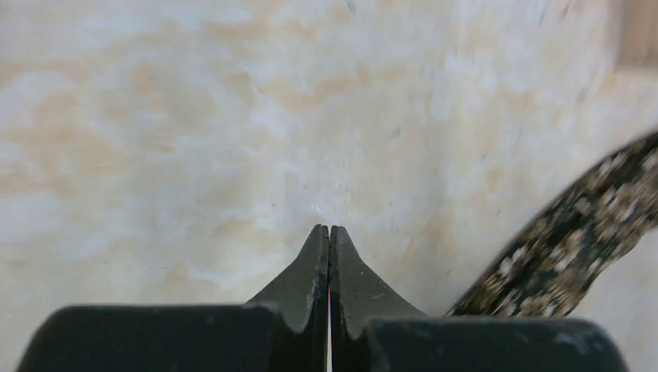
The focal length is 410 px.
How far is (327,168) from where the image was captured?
0.683 feet

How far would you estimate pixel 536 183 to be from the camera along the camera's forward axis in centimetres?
25.7

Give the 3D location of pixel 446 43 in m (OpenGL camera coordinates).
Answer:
(0.065, 0.079, -0.224)

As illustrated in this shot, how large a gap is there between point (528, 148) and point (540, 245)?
60mm

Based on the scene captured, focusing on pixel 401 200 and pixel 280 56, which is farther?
pixel 401 200

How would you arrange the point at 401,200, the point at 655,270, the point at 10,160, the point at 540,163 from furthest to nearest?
1. the point at 655,270
2. the point at 540,163
3. the point at 401,200
4. the point at 10,160

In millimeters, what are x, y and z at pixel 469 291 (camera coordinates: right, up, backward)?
(85, -64, -248)

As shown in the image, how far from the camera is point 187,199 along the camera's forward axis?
0.19 m

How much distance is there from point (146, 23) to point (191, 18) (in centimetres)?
1.9

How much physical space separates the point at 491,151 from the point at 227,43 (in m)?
0.16

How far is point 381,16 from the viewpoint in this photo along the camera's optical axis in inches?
8.24

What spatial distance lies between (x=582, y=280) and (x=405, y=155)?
148mm

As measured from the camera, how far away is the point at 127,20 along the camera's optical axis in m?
0.17

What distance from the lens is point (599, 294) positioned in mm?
289

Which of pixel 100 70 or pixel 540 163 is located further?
pixel 540 163

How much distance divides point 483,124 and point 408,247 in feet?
0.28

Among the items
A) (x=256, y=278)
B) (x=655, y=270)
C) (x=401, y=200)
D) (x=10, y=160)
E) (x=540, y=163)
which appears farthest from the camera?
(x=655, y=270)

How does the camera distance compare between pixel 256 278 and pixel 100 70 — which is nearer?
pixel 100 70

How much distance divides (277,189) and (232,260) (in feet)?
0.13

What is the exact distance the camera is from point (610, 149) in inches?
10.90

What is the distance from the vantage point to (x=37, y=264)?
0.17m

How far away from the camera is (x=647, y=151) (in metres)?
0.28

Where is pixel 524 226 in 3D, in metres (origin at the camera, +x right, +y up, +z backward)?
(0.123, -0.025, -0.258)
